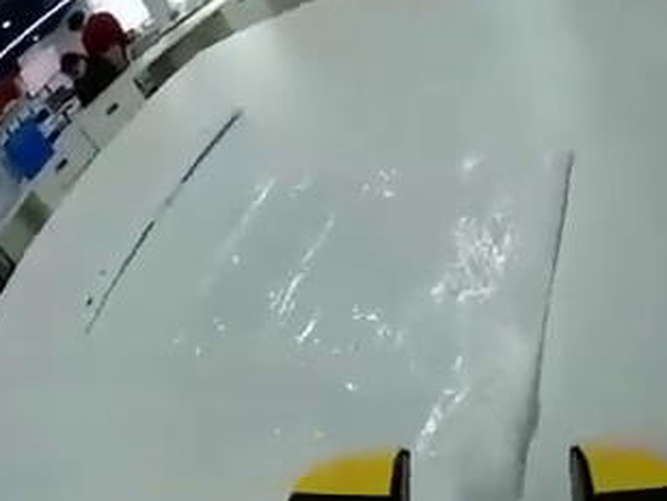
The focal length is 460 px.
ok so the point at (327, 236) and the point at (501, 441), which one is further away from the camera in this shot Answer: the point at (327, 236)
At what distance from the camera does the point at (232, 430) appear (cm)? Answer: 21.5 cm
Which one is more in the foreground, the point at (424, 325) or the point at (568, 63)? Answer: the point at (424, 325)
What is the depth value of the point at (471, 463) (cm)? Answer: 14.3 cm
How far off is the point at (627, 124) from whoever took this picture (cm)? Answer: 20.1 cm
